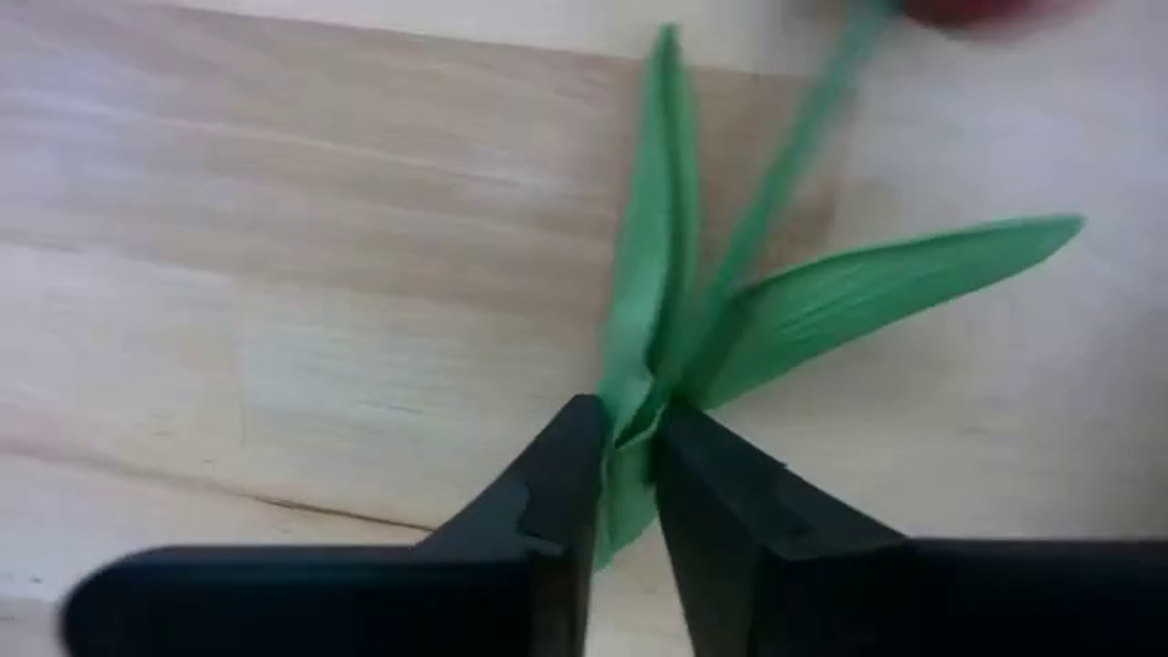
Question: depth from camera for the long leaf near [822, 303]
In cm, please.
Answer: Estimated at 10.3cm.

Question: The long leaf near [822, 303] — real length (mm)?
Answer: It measures roughly 58mm.

